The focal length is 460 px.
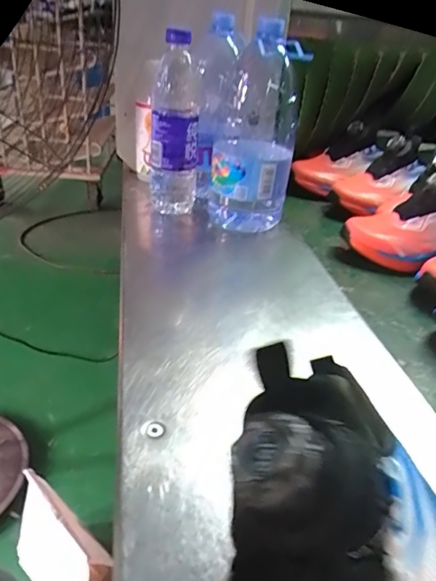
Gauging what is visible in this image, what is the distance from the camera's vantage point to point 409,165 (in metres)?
0.770

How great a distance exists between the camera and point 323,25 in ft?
2.372

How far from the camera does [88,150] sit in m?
2.191

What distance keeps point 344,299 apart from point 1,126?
2.130 m

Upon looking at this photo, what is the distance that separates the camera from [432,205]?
0.596 meters

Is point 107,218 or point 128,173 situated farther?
point 107,218

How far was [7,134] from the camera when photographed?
7.018 ft

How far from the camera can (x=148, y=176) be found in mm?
722

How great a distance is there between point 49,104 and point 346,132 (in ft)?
5.541

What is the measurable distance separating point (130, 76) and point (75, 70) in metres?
1.593

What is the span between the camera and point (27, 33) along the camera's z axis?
6.489 ft

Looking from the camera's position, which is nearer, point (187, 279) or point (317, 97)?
point (187, 279)

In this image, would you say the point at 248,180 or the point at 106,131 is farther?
the point at 106,131

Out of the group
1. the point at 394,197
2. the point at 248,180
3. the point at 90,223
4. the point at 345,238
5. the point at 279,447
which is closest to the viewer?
the point at 279,447

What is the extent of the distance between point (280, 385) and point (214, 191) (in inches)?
18.37

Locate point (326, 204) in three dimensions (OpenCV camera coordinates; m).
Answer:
(0.182, -0.145, 0.780)

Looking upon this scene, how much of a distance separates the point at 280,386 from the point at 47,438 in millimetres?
1215

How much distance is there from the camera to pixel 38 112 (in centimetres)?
208.6

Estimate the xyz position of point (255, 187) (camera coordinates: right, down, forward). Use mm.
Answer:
(47, -128, 578)

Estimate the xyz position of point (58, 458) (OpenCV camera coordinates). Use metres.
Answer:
(-0.405, 0.427, 1.179)

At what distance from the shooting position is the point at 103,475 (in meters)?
1.098

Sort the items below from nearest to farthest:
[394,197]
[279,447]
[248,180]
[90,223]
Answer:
1. [279,447]
2. [248,180]
3. [394,197]
4. [90,223]

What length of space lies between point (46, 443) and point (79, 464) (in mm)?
120
